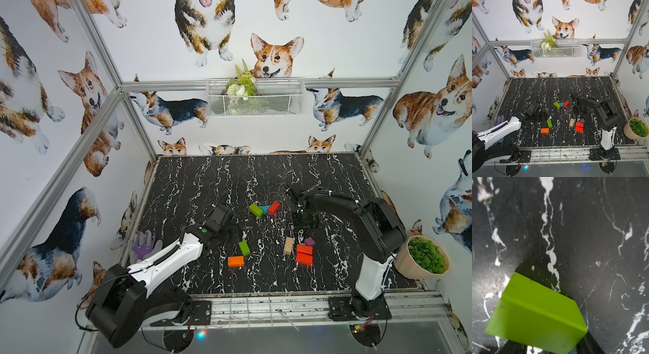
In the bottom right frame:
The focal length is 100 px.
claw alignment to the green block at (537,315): 0.6 inches to the left / 1.4 inches up
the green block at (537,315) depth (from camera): 2.4 inches
